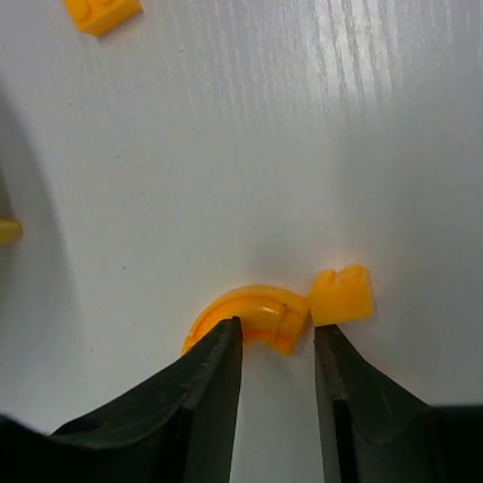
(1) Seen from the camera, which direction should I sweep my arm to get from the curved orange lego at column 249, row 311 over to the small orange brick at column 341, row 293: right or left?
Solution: Right.
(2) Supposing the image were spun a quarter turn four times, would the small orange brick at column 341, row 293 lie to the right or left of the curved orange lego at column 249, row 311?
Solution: Right.
